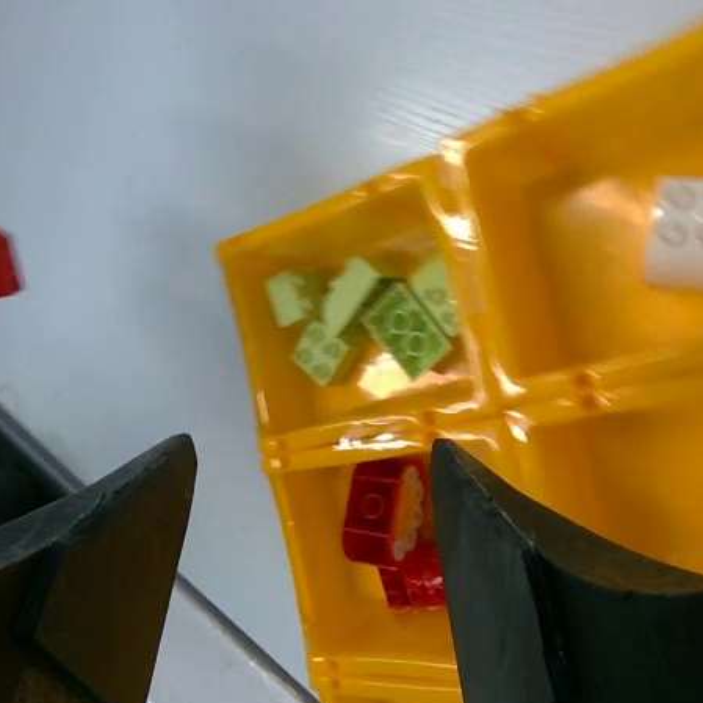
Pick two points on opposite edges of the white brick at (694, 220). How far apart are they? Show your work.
True span ≈ 4.7 cm
Edge pixels: (688, 288), (699, 178)
Span in pixels = √((699 - 688)² + (288 - 178)²) = 111 px
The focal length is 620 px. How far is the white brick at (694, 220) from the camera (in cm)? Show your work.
Depth = focal length × true span / span in pixels = 620 × 4.7 / 111 = 26.3 cm
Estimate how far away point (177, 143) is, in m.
0.461
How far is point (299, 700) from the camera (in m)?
0.443
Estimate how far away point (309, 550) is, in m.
0.383
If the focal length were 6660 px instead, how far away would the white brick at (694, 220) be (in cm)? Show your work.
Depth = focal length × true span / span in pixels = 6660 × 4.7 / 111 = 282.0 cm
